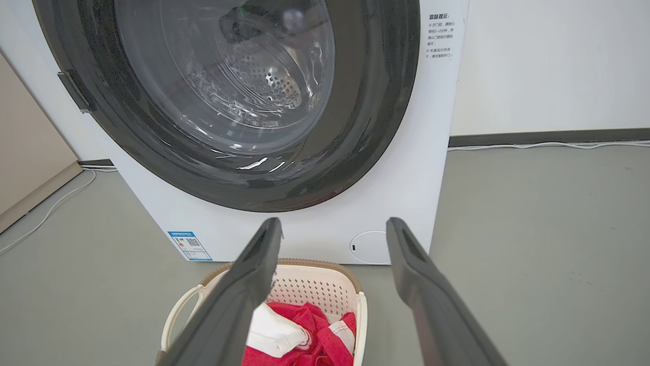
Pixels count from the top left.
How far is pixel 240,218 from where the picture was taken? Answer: Approximately 53.2 cm
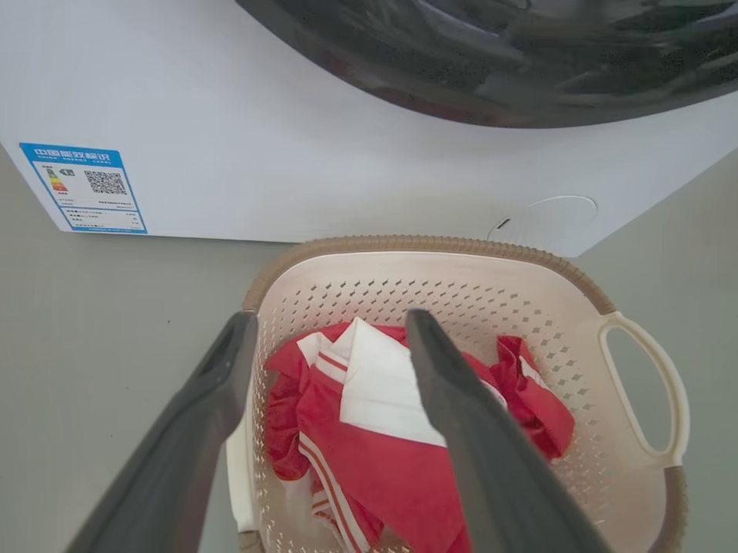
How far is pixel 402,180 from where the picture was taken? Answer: Approximately 33.1 cm
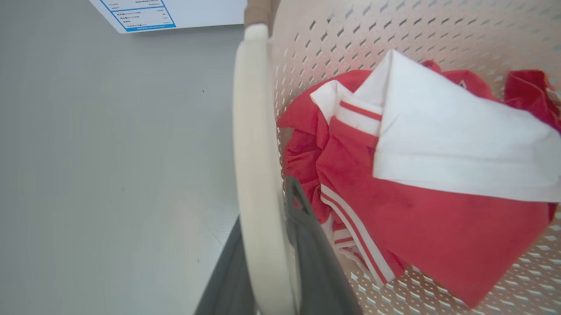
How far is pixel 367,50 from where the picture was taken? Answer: Approximately 16.5 cm
